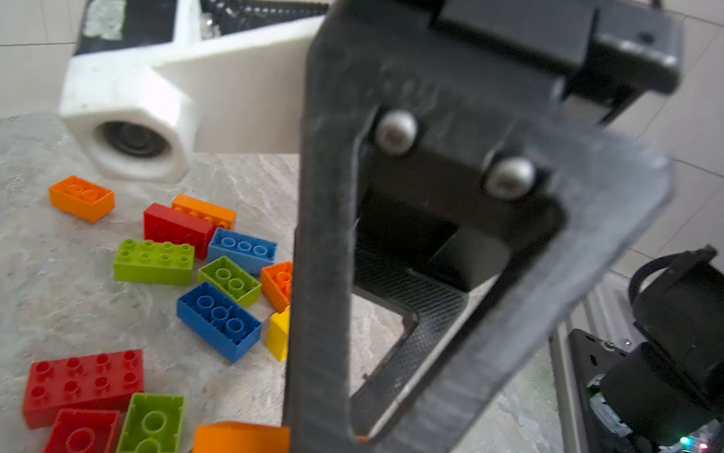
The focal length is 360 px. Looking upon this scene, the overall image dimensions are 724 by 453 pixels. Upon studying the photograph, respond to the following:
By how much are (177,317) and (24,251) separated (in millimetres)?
146

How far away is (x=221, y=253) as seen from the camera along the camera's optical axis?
12.55 inches

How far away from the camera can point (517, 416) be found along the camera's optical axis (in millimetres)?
318

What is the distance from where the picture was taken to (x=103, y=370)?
206 millimetres

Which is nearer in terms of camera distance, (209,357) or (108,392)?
(108,392)

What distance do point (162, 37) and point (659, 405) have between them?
1.289 ft

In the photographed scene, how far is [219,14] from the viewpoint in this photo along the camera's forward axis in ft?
0.343

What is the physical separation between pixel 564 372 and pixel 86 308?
426 mm

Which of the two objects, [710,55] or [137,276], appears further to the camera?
[710,55]

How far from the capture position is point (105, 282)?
0.271m

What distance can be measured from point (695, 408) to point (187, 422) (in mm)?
361

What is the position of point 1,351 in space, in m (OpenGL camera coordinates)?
(-0.238, -0.077, -0.203)

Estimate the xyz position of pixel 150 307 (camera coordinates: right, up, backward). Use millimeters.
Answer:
(-171, -61, -270)

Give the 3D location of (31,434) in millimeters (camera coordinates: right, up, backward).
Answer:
(-190, -112, -177)

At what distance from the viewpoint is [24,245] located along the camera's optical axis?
0.271m

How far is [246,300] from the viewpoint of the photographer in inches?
11.68

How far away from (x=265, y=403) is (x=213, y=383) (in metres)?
0.039

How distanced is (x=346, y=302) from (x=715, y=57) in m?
0.654

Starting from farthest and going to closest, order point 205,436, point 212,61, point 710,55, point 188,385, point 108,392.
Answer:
point 710,55, point 188,385, point 108,392, point 212,61, point 205,436

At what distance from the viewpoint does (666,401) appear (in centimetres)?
30.5

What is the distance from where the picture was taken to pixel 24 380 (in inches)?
7.75

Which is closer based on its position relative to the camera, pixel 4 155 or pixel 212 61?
pixel 212 61

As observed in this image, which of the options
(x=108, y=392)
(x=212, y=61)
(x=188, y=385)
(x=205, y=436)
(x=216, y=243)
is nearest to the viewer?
(x=205, y=436)
